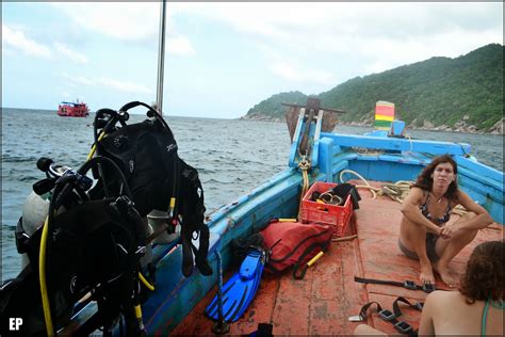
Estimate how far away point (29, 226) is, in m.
1.221
